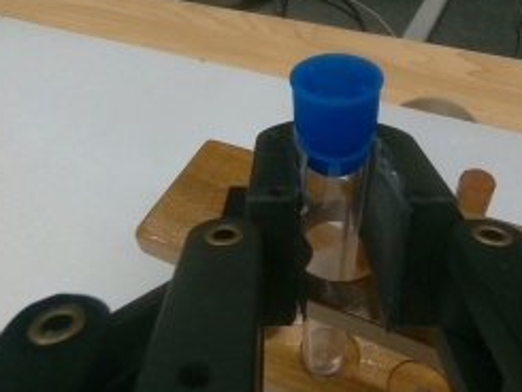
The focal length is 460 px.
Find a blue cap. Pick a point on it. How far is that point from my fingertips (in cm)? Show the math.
Where the fingertips would meet: pixel (321, 167), depth ≈ 11.2 cm
Blue cap: pixel (337, 79), depth ≈ 7.3 cm
Ahead = object depth - fingertip depth = 7.3 - 11.2 = -3.9 cm
Right of the fingertips ≈ -0.1 cm
Down from the fingertips ≈ -1.6 cm
Straight-line distance = √(ahead² + right² + down²) = √((-3.9)² + (-0.1)² + (-1.6)²) = 4.2 cm
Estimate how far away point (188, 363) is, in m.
0.047
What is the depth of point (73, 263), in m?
0.205
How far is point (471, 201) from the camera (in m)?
0.126
